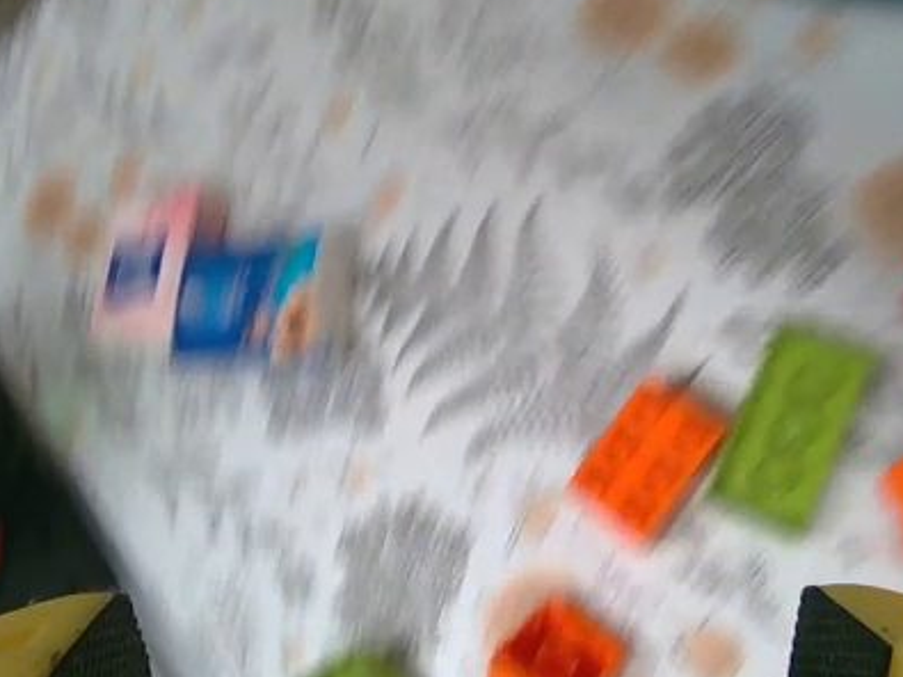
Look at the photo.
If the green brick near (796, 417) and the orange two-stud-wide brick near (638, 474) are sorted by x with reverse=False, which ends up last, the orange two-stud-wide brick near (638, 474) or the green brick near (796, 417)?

the green brick

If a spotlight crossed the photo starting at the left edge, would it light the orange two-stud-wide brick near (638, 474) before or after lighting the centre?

after

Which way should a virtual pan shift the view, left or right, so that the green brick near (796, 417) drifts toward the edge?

left

